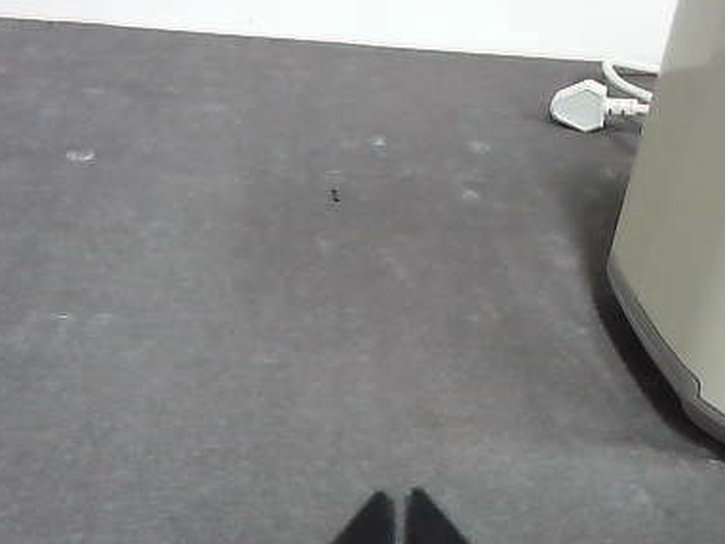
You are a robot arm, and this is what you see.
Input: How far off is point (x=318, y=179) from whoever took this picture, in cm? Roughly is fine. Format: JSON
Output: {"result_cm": 50}
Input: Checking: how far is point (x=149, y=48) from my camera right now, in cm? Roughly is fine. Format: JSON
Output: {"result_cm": 67}
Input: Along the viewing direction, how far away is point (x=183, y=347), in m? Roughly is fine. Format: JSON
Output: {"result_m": 0.35}
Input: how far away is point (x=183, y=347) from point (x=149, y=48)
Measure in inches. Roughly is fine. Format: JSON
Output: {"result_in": 15}
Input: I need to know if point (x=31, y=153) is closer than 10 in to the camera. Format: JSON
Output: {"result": false}
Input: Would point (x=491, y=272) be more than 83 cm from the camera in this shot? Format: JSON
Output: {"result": false}
